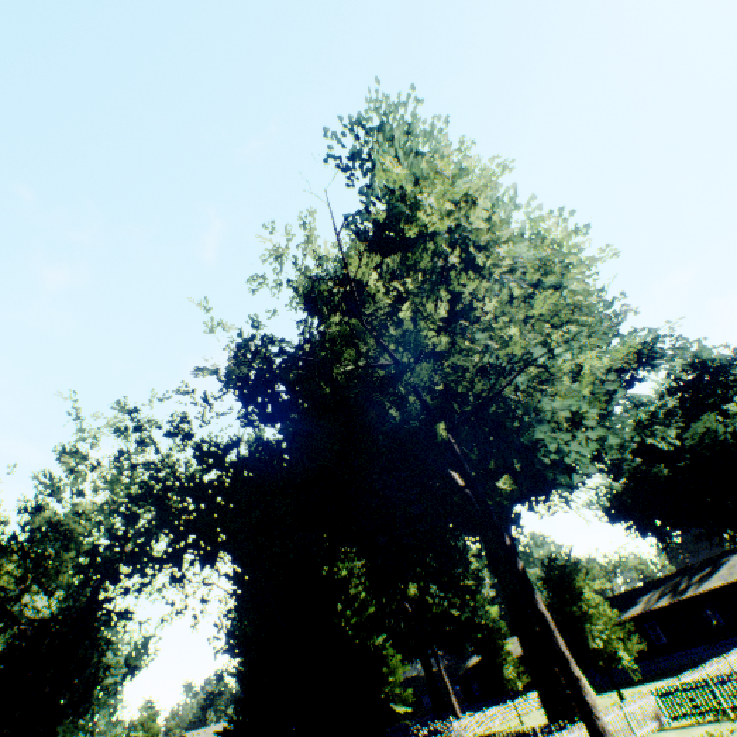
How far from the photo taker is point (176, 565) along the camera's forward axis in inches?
950

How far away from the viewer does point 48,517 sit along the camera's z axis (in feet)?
86.0

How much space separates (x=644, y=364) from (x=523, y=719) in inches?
1230

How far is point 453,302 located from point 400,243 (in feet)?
13.4

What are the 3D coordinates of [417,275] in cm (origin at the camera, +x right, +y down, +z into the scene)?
(170, -333, 1626)

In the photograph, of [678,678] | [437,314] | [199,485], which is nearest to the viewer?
[437,314]

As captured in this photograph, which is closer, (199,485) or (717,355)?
(199,485)

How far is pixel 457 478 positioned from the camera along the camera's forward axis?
59.8ft

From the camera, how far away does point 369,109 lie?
28819mm

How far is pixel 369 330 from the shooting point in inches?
613

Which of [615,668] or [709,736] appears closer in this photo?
[709,736]

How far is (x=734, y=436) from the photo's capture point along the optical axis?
47.4m

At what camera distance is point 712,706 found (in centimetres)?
1850

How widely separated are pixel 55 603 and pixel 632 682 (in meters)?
49.9

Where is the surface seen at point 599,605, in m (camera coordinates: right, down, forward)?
(12.10, 12.45, 24.20)

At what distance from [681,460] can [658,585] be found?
1423 cm

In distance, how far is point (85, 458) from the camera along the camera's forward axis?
28.7m

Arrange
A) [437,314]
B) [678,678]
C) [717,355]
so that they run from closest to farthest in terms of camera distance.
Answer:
[437,314] → [678,678] → [717,355]

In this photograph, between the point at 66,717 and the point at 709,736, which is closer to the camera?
the point at 709,736

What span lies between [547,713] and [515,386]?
67.1 ft

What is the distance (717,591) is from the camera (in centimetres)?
3678

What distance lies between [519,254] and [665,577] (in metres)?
38.1

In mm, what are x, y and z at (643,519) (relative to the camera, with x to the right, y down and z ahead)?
(29511, 16235, 50159)
